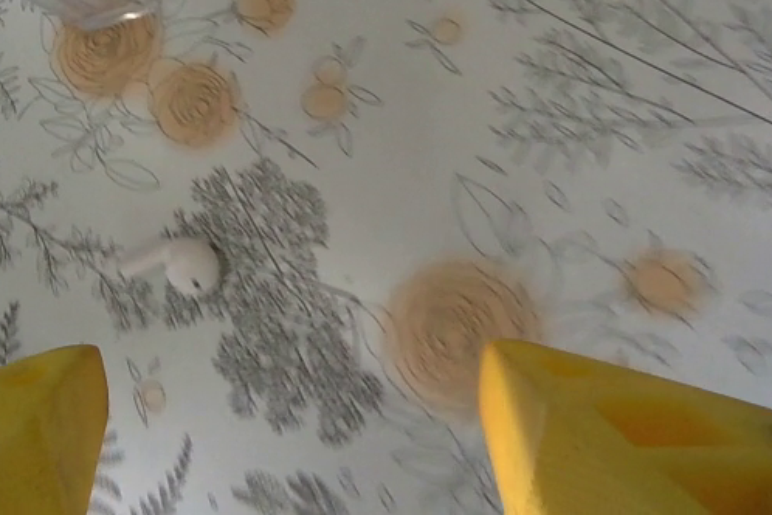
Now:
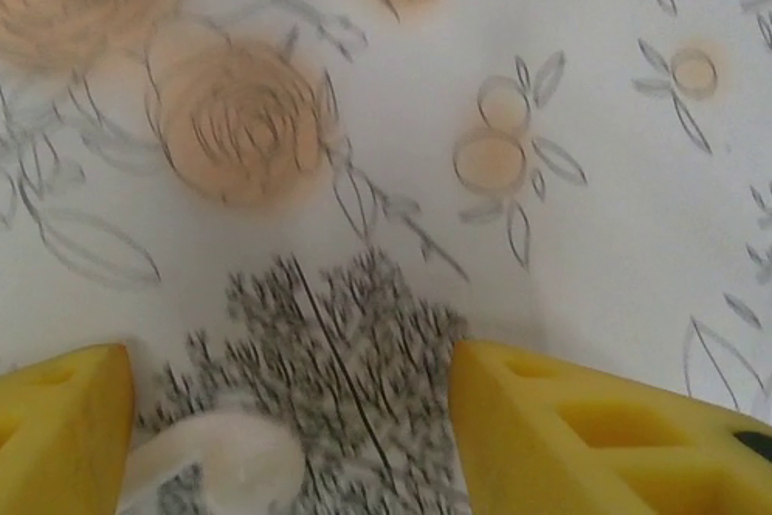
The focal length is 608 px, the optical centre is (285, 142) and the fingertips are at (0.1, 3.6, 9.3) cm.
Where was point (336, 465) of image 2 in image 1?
[252, 272]
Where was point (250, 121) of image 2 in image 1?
[196, 102]
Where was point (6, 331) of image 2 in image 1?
[94, 218]
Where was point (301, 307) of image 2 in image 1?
[228, 192]
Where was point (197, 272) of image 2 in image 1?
[177, 180]
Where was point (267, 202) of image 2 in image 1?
[208, 141]
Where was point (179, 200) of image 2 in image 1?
[166, 146]
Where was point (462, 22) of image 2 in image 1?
[302, 31]
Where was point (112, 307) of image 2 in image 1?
[139, 202]
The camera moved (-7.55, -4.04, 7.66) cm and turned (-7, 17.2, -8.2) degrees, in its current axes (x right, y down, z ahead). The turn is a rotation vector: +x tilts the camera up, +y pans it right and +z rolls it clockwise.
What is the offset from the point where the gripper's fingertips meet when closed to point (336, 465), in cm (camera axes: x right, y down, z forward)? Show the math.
Same point in image 1: (252, 272)
Lens distortion: small
Corrected for the turn = (252, 272) rotated by (7, -17.2, 8.2) degrees = (49, 182)
Disparity in x = 49 - 336 = -287 px
Pixels from centre = 49 - 285 = -236 px
Depth = (focal length · move right - pixels from centre · move ahead) / disparity = (608 · (-7.55) - (-236) · 7.66) / (-287) = (-4590.4 - (-1807.76)) / (-287) = -2782.64 / (-287) = 9.7 cm
Right of the camera = (x - centre x) · depth / focal length = (336 - 285) · 9.7 / 608 = 0.8 cm
Down from the camera = (y - centre y) · depth / focal length = (465 - 142) · 9.7 / 608 = 5.2 cm
Offset = (right, down, depth) - fingertips = (0.8, 5.2, 9.7) - (0.1, 3.6, 9.3) = (0.7, 1.6, 0.4) cm
Between the fingers? maybe
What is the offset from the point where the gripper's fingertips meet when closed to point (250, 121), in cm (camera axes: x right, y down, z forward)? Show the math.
Same point in image 1: (196, 102)
Lens distortion: small
Corrected for the turn = (196, 102) rotated by (7, -17.2, 8.2) degrees = (5, -9)
Disparity in x = 5 - 250 = -245 px
Pixels from centre = 5 - 285 = -280 px
Depth = (focal length · move right - pixels from centre · move ahead) / disparity = (608 · (-7.55) - (-280) · 7.66) / (-245) = (-4590.4 - (-2144.8)) / (-245) = -2445.6 / (-245) = 10.0 cm
Right of the camera = (x - centre x) · depth / focal length = (250 - 285) · 10.0 / 608 = -0.6 cm
Down from the camera = (y - centre y) · depth / focal length = (121 - 142) · 10.0 / 608 = -0.3 cm
Offset = (right, down, depth) - fingertips = (-0.6, -0.3, 10.0) - (0.1, 3.6, 9.3) = (-0.7, -3.9, 0.7) cm
Between the fingers? no
